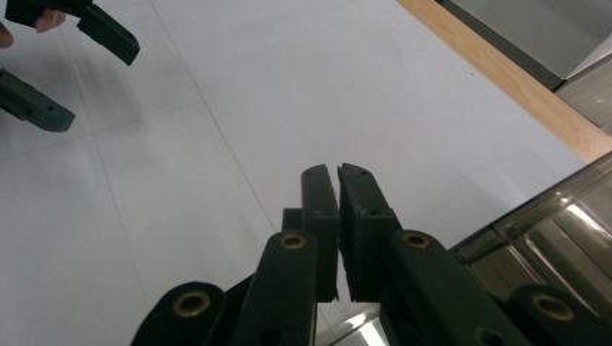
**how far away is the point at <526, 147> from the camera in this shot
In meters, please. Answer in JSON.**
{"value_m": 0.305}

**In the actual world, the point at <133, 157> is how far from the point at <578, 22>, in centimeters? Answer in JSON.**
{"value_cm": 162.7}

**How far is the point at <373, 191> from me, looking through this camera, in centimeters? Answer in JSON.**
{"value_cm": 8.8}

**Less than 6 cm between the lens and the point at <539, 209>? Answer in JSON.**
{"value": false}

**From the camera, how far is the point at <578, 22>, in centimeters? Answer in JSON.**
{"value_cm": 120.4}

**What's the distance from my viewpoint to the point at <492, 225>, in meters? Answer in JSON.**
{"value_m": 0.130}

